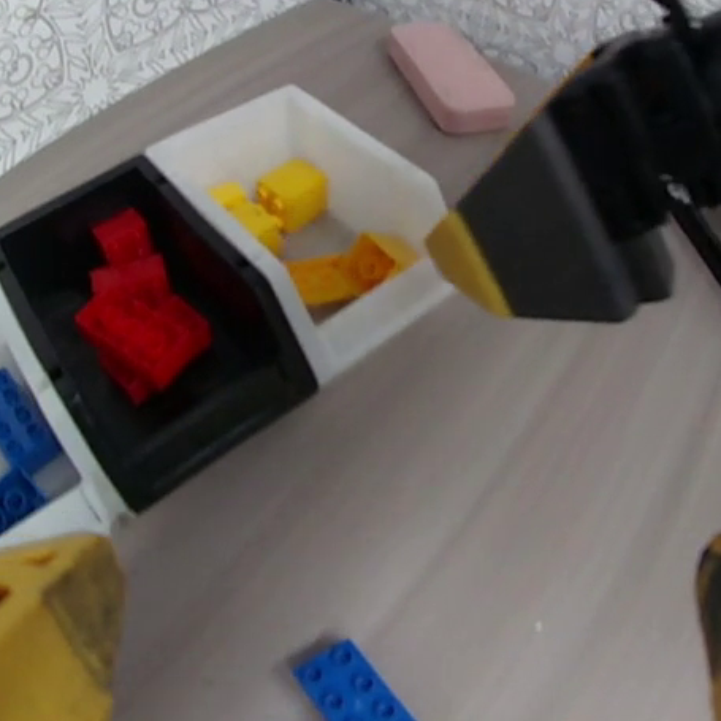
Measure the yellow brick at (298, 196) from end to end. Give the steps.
Physical size ~ 4.4 cm
Edge pixels: (274, 169), (317, 216)
Size in the image = sqrt((317 - 274)**2 + (216 - 169)**2) = 64 px
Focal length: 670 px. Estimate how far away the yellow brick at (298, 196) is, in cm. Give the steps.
Depth = focal length * physical size / size in the image = 670 * 4.4 / 64 = 46.1 cm
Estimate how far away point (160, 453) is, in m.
0.293
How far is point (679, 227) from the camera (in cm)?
49.2
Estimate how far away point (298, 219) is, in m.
0.451
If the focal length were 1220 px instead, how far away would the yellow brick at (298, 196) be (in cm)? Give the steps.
Depth = focal length * physical size / size in the image = 1220 * 4.4 / 64 = 83.9 cm
